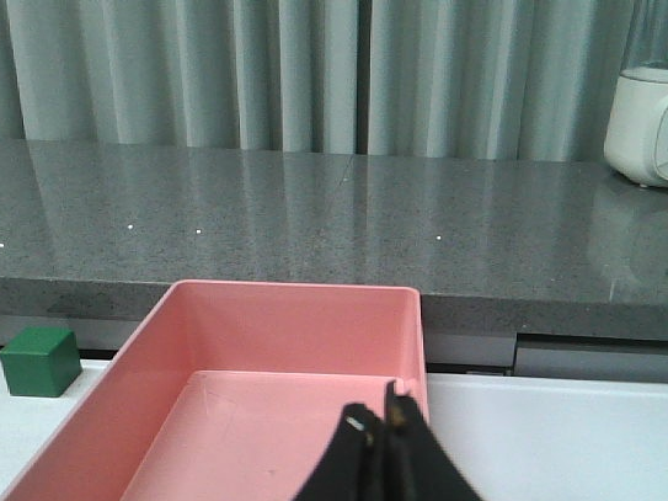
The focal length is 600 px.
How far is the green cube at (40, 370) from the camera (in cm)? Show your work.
Actual size: about 6.9 cm
Opposite edges: (40, 326), (40, 396)
Apparent size = 396 - 326 = 70 px
Distance from the camera = focal length * actual size / apparent size = 600 * 6.9 / 70 = 59.1 cm
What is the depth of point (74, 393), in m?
0.59
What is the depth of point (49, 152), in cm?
110.9
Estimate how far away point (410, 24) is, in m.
1.13
